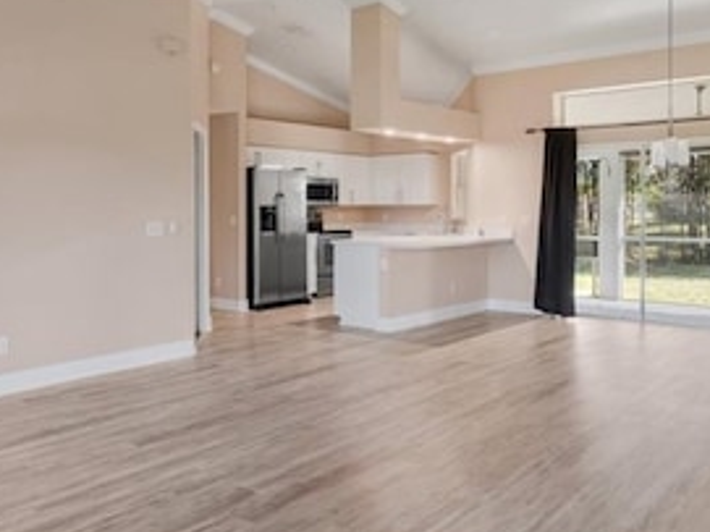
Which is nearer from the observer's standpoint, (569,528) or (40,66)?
(569,528)

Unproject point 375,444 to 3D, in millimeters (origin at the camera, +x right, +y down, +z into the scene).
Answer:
(104, 1002, 4082)

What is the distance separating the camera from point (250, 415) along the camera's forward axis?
15.0 ft

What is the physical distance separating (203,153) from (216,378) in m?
2.60

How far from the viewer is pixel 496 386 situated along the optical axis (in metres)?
5.36

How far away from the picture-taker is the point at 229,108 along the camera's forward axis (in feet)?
27.4

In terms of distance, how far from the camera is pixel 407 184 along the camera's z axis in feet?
32.9

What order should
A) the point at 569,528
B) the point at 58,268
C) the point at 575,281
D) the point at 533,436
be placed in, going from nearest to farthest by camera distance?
the point at 569,528 → the point at 533,436 → the point at 58,268 → the point at 575,281

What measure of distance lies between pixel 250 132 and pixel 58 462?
5.79 metres

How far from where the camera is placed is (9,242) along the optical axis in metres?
4.88

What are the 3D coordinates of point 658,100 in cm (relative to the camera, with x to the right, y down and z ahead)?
(347, -193, 806)

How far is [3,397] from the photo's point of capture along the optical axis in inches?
191

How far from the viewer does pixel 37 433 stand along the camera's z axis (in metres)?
4.15

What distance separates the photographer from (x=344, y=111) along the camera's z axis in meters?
10.7

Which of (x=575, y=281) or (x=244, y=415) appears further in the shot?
(x=575, y=281)

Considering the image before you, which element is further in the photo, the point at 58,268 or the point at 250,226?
the point at 250,226

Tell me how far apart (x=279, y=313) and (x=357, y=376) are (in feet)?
11.0

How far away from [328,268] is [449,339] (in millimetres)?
3361

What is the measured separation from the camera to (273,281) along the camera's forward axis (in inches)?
362

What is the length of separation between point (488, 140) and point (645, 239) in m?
2.23

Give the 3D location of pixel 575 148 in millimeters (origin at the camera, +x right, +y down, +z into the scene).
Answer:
(2593, -1436, 8321)

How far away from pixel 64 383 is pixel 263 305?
4089 millimetres

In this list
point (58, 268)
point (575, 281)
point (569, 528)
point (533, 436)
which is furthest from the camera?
point (575, 281)
